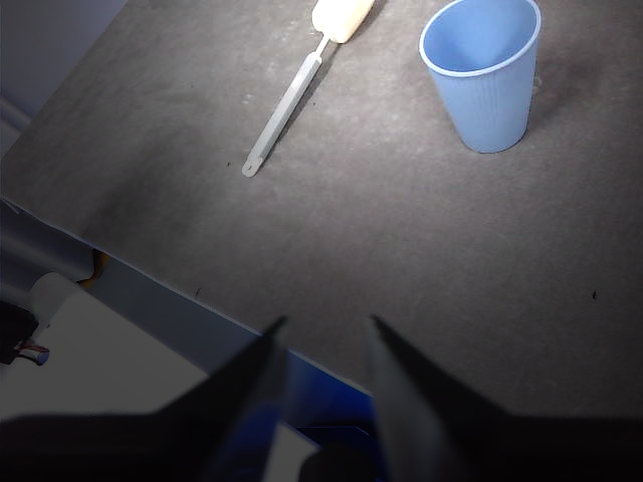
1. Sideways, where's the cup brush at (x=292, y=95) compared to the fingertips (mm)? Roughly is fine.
left 41
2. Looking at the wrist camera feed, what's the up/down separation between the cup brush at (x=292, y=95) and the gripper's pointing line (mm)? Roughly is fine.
up 38
